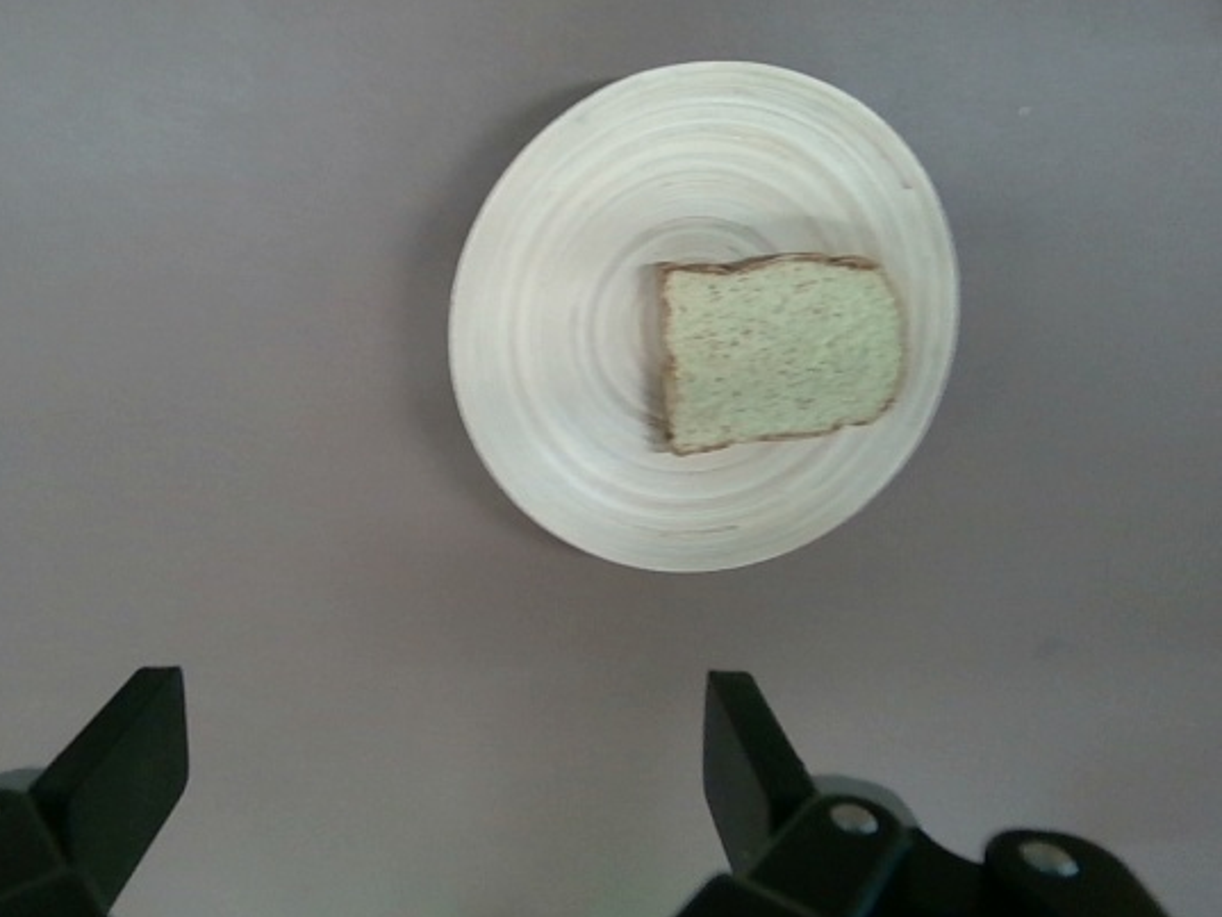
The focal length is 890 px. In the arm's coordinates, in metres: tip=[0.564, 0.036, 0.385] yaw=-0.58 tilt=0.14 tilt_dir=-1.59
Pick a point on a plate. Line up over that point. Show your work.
Plate: at (551, 321)
Where the gripper would land: (436, 361)
Error right in the picture ≈ 0.070 m
Error up in the picture ≈ 0.025 m
Picture right, in the arm's axes = (cos(yaw), sin(yaw)) = (cos(-0.58), sin(-0.58)) = (0.836, -0.548)
Picture up, in the arm's axes = (-sin(yaw), cos(yaw)) = (0.548, 0.836)
Move = error right · picture right + error up · picture up = 0.070 · (0.836, -0.548) + 0.025 · (0.548, 0.836) = (0.072, -0.017) m
Target = tip + move = (0.564, 0.036) + (0.072, -0.017) = (0.636, 0.019) m
Distance to move = √(0.072² + (-0.017)²) = 0.074 m
Lined up to begin with (within 0.02 m)? 0.074 ≥ 0.02, so no
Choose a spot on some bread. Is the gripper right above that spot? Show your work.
Bread: at (779, 349)
Where the gripper would land: (436, 361)
Error right in the picture ≈ 0.204 m
Error up in the picture ≈ 0.008 m
Picture right, in the arm's axes = (cos(yaw), sin(yaw)) = (cos(-0.58), sin(-0.58)) = (0.836, -0.548)
Picture up, in the arm's axes = (-sin(yaw), cos(yaw)) = (0.548, 0.836)
Move = error right · picture right + error up · picture up = 0.204 · (0.836, -0.548) + 0.008 · (0.548, 0.836) = (0.175, -0.105) m
Target = tip + move = (0.564, 0.036) + (0.175, -0.105) = (0.739, -0.069) m
Distance to move = √(0.175² + (-0.105)²) = 0.204 m
Lined up (within 0.02 m)? 0.204 ≥ 0.02, so no
